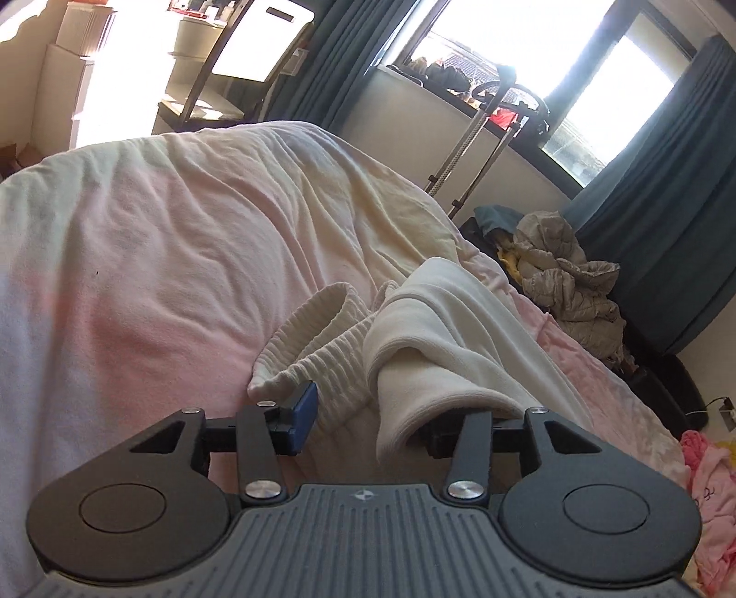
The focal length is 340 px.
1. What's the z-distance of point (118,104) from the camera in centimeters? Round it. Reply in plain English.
Point (118,104) sits about 69 cm away.
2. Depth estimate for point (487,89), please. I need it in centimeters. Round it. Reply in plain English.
I'd estimate 121 cm.
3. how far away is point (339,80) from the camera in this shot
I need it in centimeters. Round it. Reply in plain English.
I'd estimate 144 cm.
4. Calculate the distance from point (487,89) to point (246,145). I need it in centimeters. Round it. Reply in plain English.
Roughly 132 cm in a straight line.
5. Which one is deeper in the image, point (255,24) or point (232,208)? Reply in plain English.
I think point (255,24).
